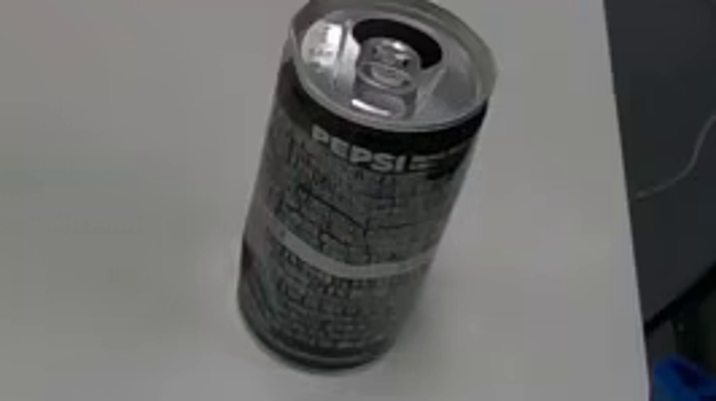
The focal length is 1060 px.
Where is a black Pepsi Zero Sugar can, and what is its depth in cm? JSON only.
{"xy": [372, 133], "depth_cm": 24.5}
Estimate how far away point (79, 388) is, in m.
0.297
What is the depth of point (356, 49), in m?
0.263
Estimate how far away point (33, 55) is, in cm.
39.7
